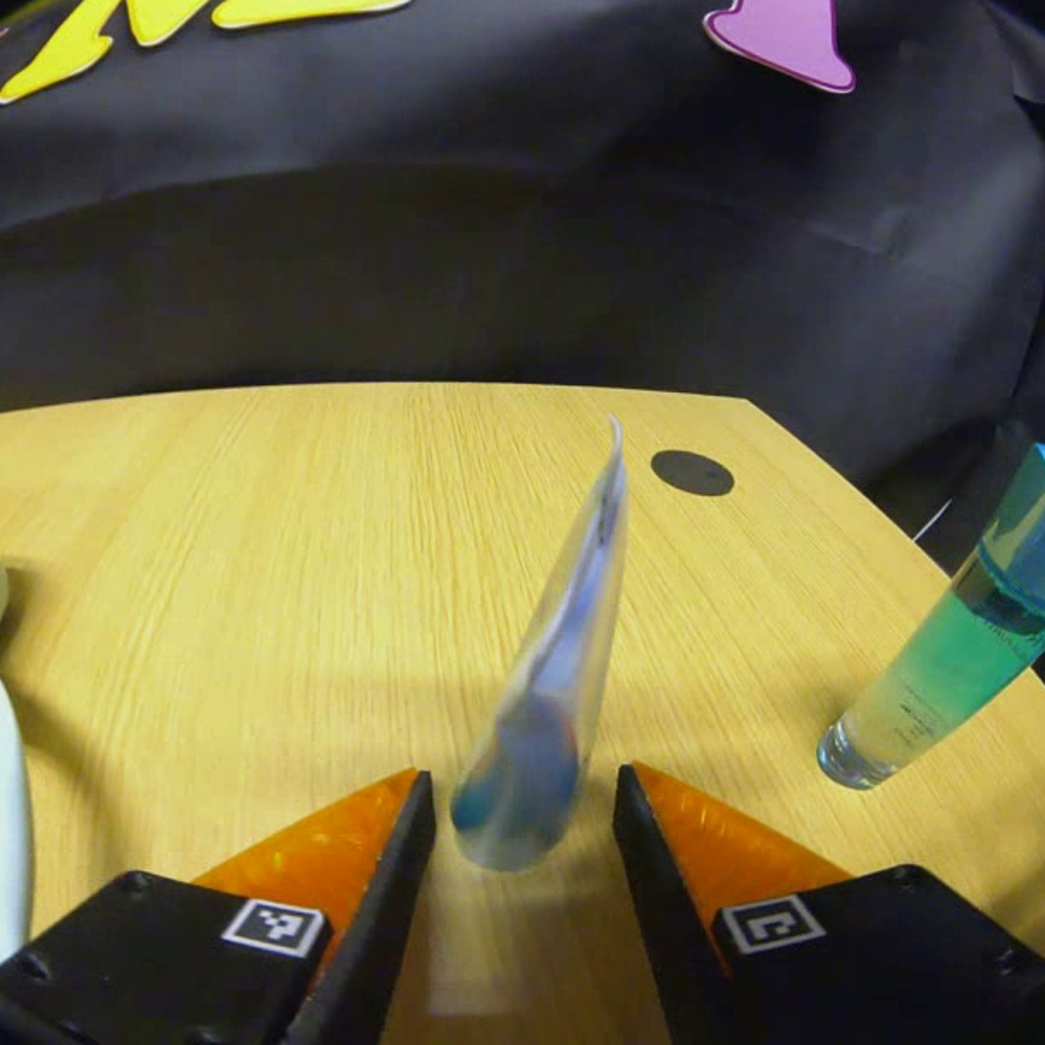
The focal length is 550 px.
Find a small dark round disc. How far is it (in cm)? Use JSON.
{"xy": [692, 472], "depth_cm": 32.4}
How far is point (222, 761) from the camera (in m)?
0.134
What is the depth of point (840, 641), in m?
0.217
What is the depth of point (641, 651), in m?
0.200
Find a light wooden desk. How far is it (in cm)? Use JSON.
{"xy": [265, 553], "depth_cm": 21.3}
